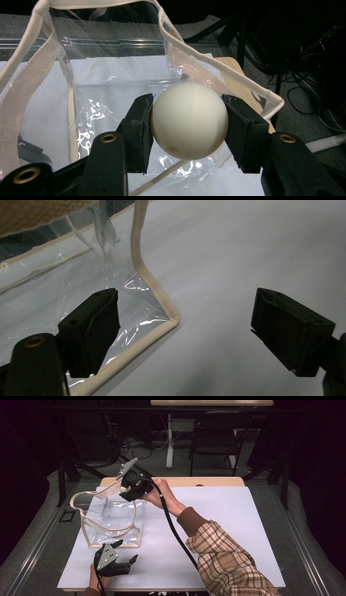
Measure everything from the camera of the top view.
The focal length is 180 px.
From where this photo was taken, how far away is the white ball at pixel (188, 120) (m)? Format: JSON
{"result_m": 0.079}

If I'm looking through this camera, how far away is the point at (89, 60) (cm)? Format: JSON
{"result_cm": 37.0}

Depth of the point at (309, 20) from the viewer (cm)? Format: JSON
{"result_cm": 107.1}

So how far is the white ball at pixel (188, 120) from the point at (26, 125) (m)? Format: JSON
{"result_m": 0.320}

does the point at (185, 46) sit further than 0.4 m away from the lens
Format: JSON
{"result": false}

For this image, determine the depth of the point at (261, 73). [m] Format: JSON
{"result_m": 1.440}

